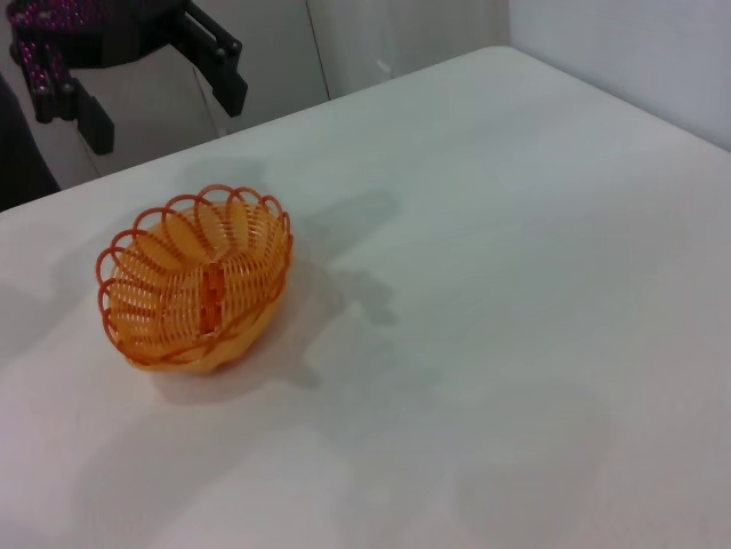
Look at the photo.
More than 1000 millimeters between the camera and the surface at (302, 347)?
no
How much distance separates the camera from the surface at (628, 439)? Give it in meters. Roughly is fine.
That's 0.38 meters.
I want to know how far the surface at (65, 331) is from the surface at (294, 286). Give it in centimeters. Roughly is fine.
Just about 17 centimeters.
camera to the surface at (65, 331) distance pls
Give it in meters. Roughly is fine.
I'd estimate 0.52 meters.
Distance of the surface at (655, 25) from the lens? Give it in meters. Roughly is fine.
Roughly 0.59 meters.
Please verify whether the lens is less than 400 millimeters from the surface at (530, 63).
no
